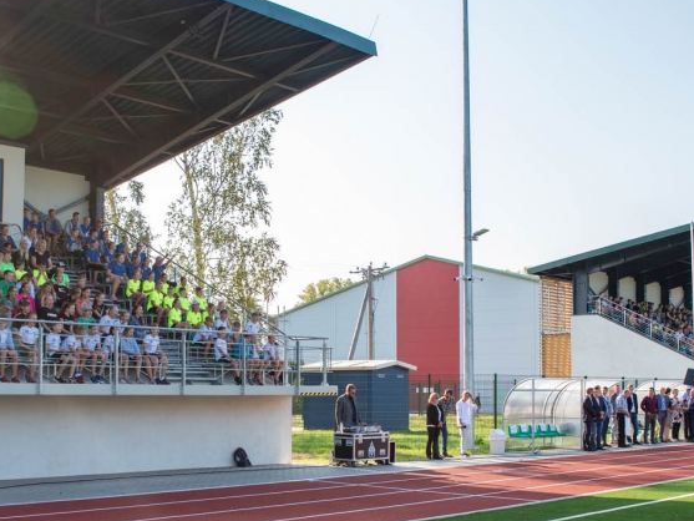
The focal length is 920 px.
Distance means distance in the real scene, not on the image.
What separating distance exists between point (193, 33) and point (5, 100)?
21.3 feet

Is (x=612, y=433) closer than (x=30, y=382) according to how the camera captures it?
No

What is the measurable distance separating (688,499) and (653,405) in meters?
17.4

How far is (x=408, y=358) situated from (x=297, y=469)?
36720 mm

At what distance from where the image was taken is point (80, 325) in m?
19.1

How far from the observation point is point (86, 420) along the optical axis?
19.1 meters

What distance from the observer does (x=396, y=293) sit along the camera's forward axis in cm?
5772

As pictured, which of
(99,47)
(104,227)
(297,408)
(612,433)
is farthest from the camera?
(297,408)

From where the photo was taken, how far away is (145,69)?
22264 mm

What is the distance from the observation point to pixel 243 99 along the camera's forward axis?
24262mm

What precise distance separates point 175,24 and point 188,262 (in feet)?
55.1

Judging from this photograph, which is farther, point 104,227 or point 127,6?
point 104,227

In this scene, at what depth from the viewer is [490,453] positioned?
26.5 meters

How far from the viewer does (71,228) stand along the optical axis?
2462cm

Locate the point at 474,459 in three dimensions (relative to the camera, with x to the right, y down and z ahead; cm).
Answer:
(337, 530, 2428)

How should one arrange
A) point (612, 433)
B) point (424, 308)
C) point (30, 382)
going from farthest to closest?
point (424, 308), point (612, 433), point (30, 382)

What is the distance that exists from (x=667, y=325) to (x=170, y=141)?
115 feet

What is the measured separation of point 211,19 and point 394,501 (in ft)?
36.4

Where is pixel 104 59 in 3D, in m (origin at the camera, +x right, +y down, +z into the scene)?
(-5.86, -4.80, 22.37)

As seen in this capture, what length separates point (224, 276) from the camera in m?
36.4

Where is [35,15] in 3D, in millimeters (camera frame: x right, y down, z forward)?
(-6404, -4989, 19106)

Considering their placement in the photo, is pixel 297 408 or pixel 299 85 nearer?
pixel 299 85

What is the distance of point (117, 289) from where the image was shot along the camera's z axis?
22749mm
